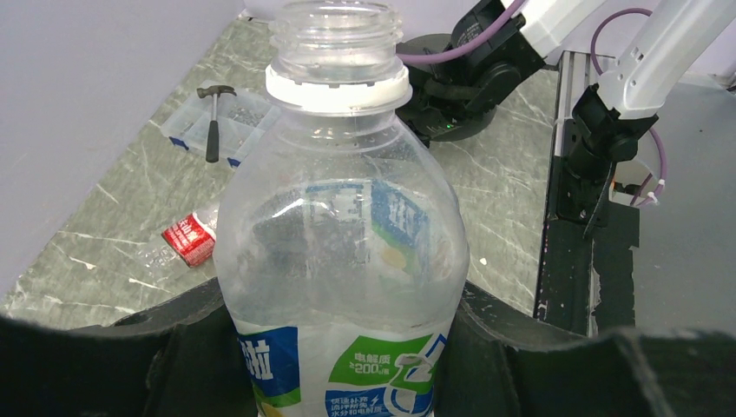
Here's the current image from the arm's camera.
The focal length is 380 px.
Looking through the camera, the surface at (x=558, y=71) is about 72.4 cm away.
The z-distance from the camera to the surface at (x=384, y=16) is 7.0 cm.
The actual distance between the surface at (x=128, y=215) and the surface at (x=404, y=301) is close to 63.6 cm.
The surface at (x=404, y=301) has a depth from the camera of 7.9 cm.
The estimated depth of the surface at (x=128, y=215) from the camera is 58.5 cm.
The distance of the surface at (x=515, y=102) from the surface at (x=558, y=71) is about 13.9 cm.
